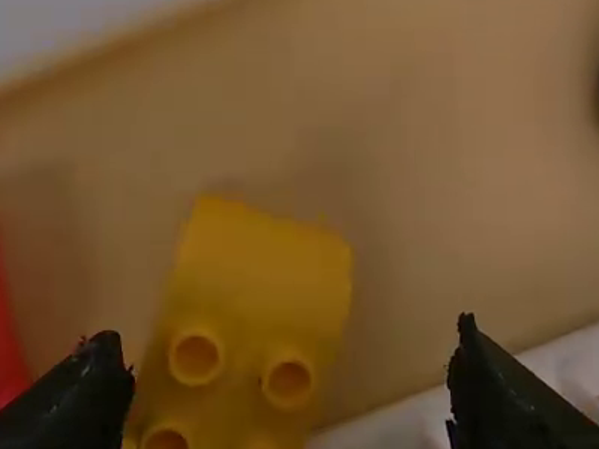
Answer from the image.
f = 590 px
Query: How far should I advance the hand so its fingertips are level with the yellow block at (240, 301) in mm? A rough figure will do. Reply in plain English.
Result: In the gripper's forward direction, the gap from the tips to the yellow block measures 8 millimeters.
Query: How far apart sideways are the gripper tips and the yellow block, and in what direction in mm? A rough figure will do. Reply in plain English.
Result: The lateral offset of the yellow block from the gripper fingertips is 8 millimeters to the left.
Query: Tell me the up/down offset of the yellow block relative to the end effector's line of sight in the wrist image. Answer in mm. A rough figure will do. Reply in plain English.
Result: In the gripper's frame, the yellow block sits relative to its pointing line, up or down, at 7 millimeters up.
